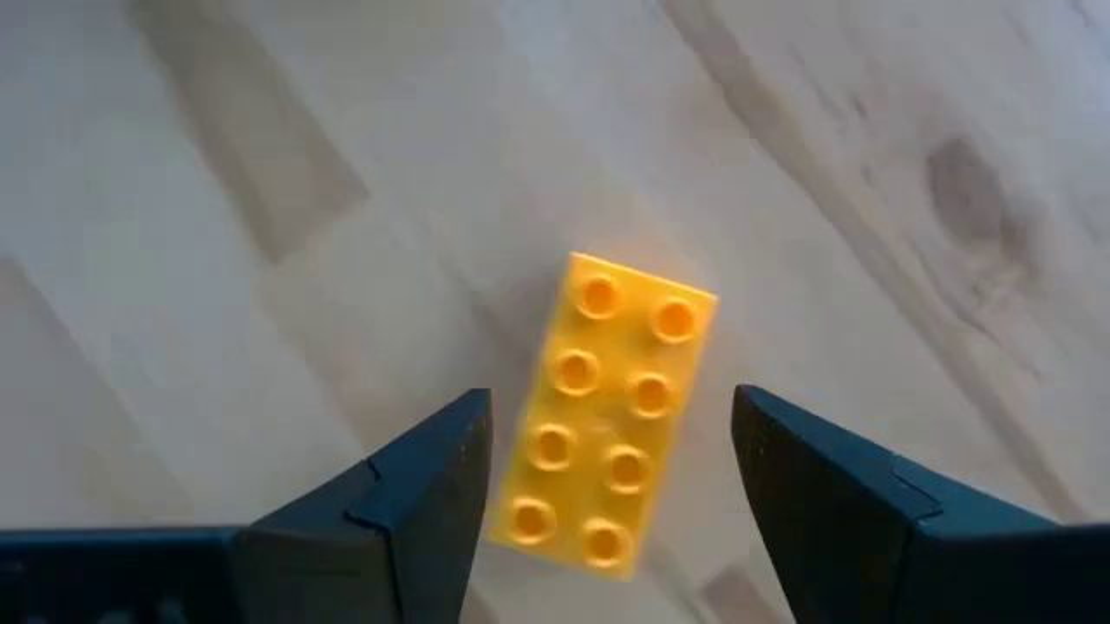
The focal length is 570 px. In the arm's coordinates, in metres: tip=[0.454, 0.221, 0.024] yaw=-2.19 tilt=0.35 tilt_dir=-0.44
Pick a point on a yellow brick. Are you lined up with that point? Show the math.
Yellow brick: pixel (606, 375)
Spot straight below the gripper: (619, 404)
Offset right in the picture ≈ -0.003 m
Offset up in the picture ≈ 0.006 m
Picture right, in the arm's axes = (cos(yaw), sin(yaw)) = (cos(-2.19), sin(-2.19)) = (-0.580, -0.814)
Picture up, in the arm's axes = (-sin(yaw), cos(yaw)) = (0.814, -0.580)
Move = offset right × picture right + offset up × picture up = -0.003 × (-0.580, -0.814) + 0.006 × (0.814, -0.580) = (0.007, -0.001) m
Target = tip + move = (0.454, 0.221) + (0.007, -0.001) = (0.461, 0.220) m
Length of the move = √(0.007² + (-0.001)²) = 0.007 m
Lined up (within 0.02 m)? 0.007 < 0.02, so yes
